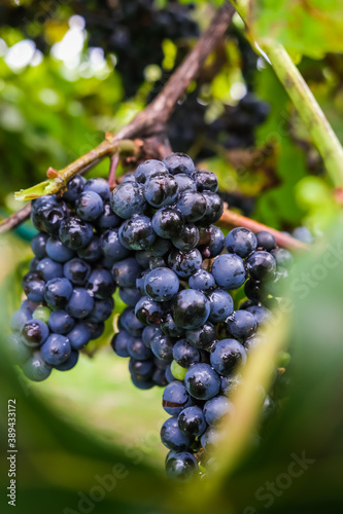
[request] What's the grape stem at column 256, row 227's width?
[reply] 0.4 centimetres.
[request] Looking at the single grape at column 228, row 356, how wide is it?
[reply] 1.5 centimetres.
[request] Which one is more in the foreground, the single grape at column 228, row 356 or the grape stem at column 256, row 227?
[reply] The single grape.
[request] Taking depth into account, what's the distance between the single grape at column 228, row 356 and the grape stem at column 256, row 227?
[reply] 8.1 centimetres.
